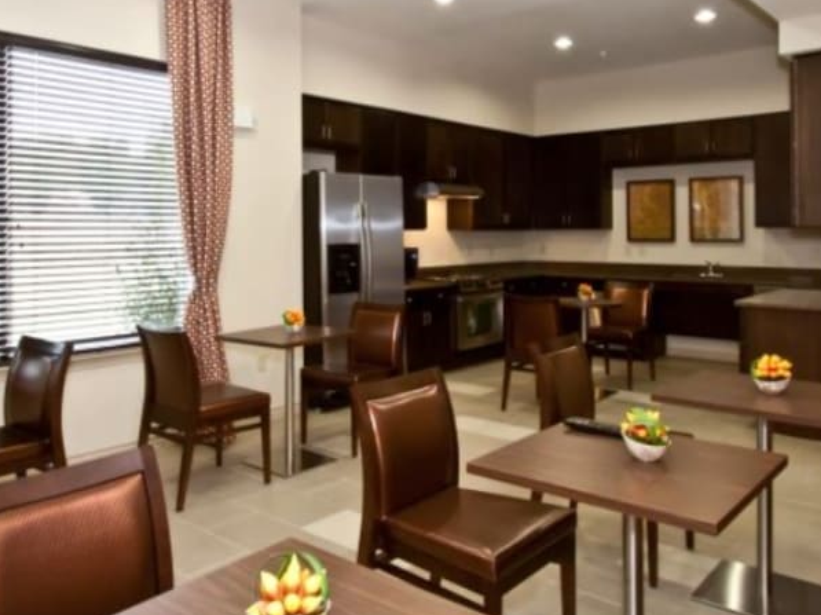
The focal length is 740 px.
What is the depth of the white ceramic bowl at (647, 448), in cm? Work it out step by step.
Edges: (622, 440), (668, 447)
Physical size ~ 13.3 cm
Size in pixels = sqrt((668 - 622)**2 + (447 - 440)**2) = 47 px
Depth = focal length * physical size / size in pixels = 740 * 13.3 / 47 = 209.4 cm
